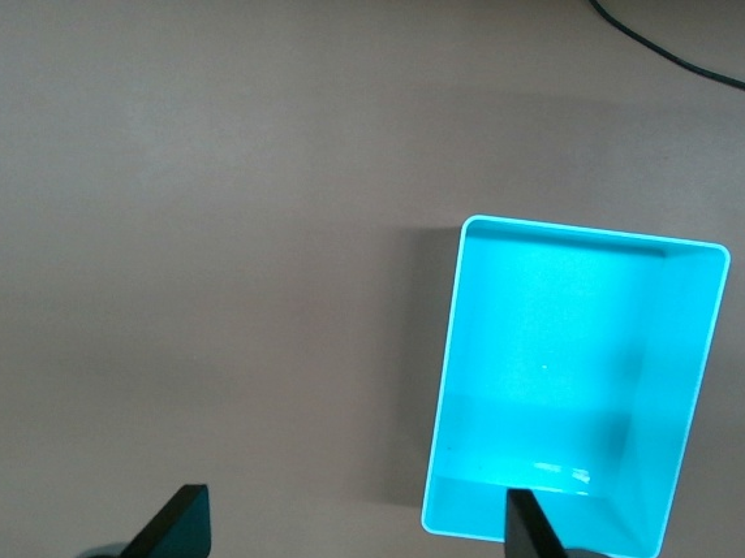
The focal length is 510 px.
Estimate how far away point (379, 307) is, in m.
0.549
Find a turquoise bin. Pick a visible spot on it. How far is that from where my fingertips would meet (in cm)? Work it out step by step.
Where the fingertips would meet: at (361, 497), depth ~ 16.4 cm
Turquoise bin: at (581, 328), depth ~ 53.7 cm
Forward = object depth - fingertip depth = 53.7 - 16.4 = 37.3 cm
Right of the fingertips ~ 21.0 cm
Down from the fingertips ~ -4.5 cm
Straight-line distance = sqrt(forward**2 + right**2 + down**2) = sqrt(37.3**2 + 21.0**2 + (-4.5)**2) = 43.0 cm
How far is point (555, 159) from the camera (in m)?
0.515
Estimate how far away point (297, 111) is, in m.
0.522
